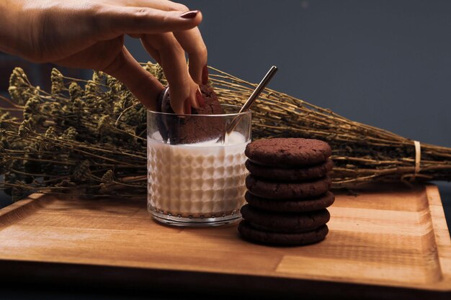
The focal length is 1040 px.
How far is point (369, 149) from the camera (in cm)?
98.7
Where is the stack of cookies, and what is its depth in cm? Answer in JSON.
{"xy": [287, 191], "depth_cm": 77.3}
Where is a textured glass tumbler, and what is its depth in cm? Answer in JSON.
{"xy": [197, 167], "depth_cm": 82.8}
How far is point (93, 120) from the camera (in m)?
0.956
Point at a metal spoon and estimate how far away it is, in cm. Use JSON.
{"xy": [252, 98], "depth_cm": 85.2}
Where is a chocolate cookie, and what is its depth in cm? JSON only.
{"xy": [291, 203], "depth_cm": 77.7}
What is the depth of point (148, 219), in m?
0.865
